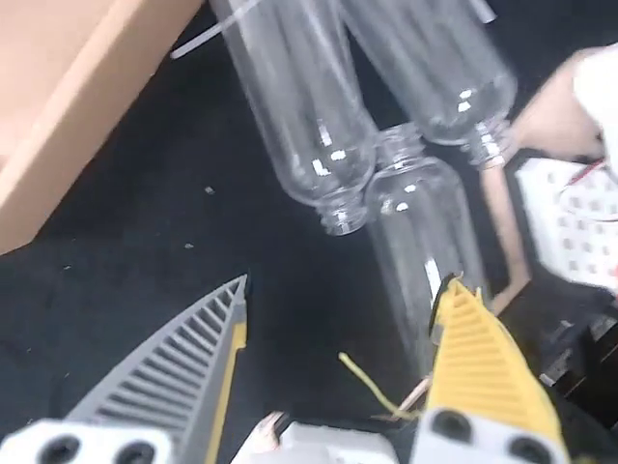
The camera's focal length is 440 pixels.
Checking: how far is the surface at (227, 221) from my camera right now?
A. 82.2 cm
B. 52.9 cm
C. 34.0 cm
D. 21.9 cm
D

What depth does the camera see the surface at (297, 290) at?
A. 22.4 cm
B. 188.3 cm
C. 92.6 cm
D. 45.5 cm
A

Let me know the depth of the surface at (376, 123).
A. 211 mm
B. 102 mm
A

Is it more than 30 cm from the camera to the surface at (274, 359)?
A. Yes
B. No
B

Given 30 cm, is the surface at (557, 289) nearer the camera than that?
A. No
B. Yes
B

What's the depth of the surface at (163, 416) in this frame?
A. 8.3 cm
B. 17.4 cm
A

